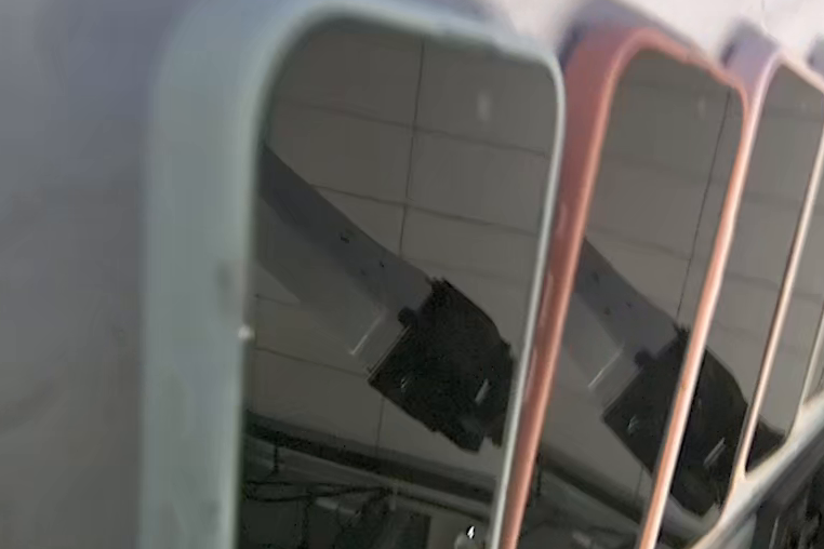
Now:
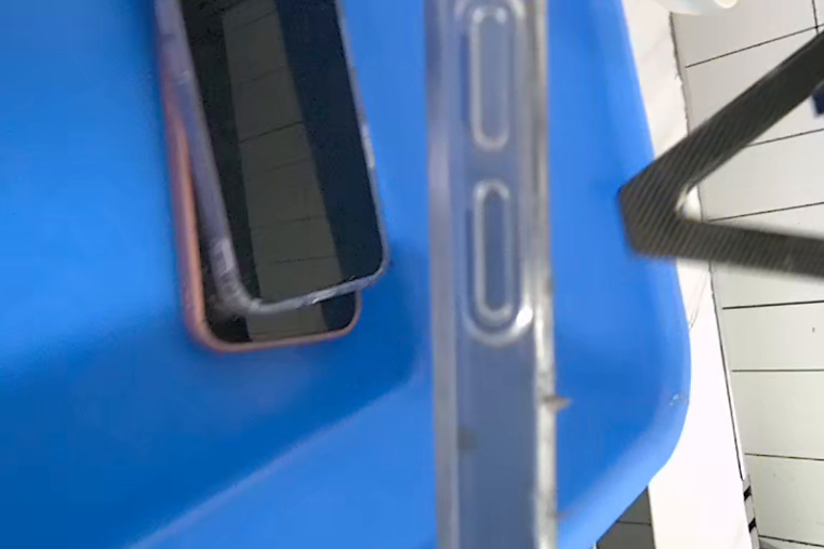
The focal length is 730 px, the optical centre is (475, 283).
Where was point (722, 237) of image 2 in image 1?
moved
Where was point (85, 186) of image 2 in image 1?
out of view
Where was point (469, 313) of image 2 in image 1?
moved
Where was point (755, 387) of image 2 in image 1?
out of view
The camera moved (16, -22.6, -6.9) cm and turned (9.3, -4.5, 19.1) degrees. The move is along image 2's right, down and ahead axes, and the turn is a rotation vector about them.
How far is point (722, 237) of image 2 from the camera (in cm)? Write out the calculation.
In image 1: it moved, so can't triangulate
Estimated depth ≈ 14.4 cm
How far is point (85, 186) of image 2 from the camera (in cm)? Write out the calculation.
In image 1: out of view, so can't triangulate
Estimated depth ≈ 23.9 cm
